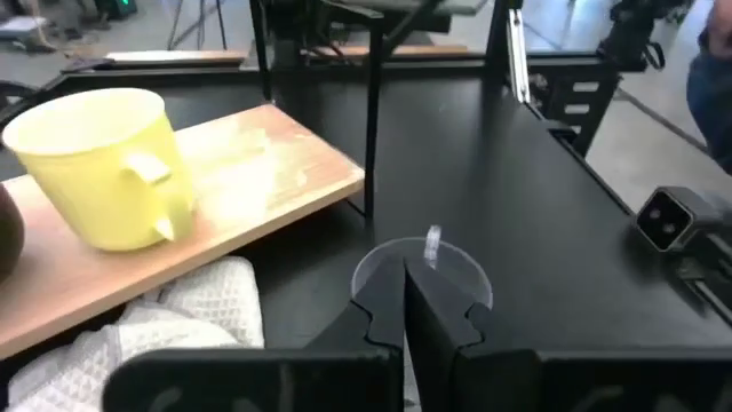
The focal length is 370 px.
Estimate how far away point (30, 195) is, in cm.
32.0
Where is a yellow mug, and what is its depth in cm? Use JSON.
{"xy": [93, 141], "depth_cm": 21.8}
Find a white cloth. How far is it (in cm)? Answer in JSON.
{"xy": [201, 314], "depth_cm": 26.5}
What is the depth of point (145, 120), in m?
0.233
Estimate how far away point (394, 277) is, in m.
0.087
